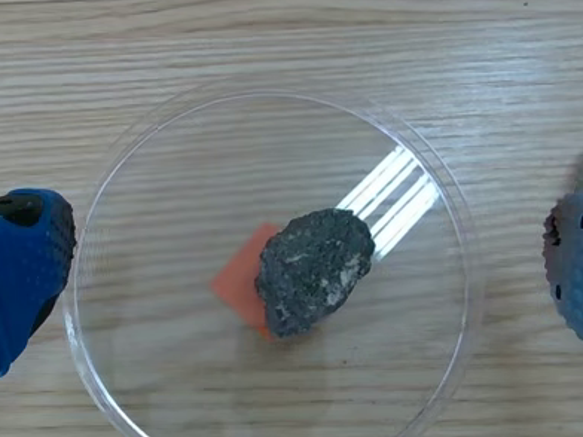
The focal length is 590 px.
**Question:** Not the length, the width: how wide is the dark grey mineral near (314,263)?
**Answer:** 28 millimetres.

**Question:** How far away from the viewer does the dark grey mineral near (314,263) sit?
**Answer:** 127 millimetres.

